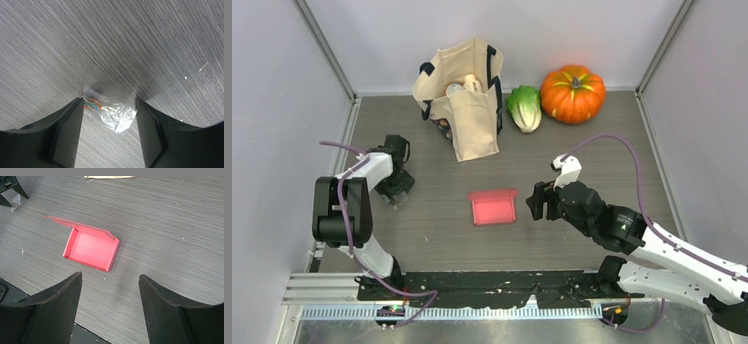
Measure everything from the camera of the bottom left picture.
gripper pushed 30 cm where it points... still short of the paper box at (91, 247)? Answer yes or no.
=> No
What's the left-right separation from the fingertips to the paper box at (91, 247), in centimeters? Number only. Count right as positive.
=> -5
